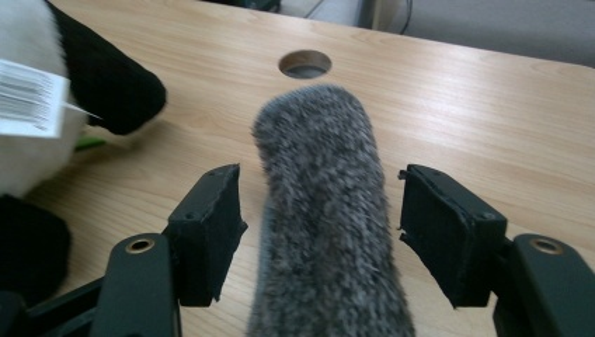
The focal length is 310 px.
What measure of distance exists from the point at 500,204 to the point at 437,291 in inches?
2.84

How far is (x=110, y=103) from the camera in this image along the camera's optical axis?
7.57 inches

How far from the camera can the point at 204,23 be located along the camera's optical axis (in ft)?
1.132

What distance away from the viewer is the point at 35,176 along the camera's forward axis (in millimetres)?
169

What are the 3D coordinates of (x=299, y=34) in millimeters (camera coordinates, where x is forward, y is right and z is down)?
(320, 4, -142)

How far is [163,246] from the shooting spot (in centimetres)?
6.5

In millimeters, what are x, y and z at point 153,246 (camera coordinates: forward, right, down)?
(65, -31, 17)

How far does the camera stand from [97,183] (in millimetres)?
204

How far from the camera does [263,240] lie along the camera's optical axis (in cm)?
16.9

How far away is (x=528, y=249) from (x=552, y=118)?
221mm

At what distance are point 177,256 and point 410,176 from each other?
7.1 cm

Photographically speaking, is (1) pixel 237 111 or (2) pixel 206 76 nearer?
(1) pixel 237 111

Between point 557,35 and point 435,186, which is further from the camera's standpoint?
point 557,35

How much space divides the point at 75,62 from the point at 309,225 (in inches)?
6.39

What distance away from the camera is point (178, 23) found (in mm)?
347

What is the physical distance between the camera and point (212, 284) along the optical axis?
0.073 metres

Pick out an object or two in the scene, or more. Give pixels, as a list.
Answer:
- strip [326, 204]

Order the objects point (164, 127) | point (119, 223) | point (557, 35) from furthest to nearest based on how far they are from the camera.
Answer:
point (557, 35)
point (164, 127)
point (119, 223)
